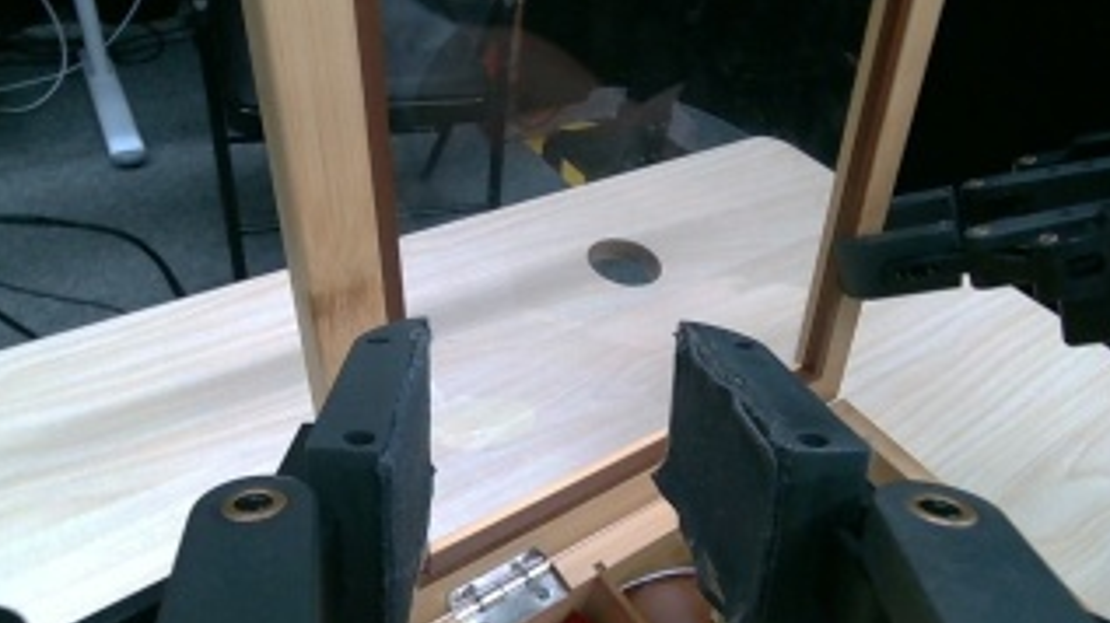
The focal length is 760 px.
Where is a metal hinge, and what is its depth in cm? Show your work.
Position in the image: (519, 589)
Opposite edges: (461, 621), (550, 571)
Apparent size = √((550 − 461)² + (621 − 571)²) = 102 px
Real size ≈ 3.4 cm
Depth = focal length × real size / apparent size = 760 × 3.4 / 102 = 25.3 cm
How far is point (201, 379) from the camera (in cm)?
39.1
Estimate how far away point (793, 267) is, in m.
0.296
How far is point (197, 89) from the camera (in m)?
1.817
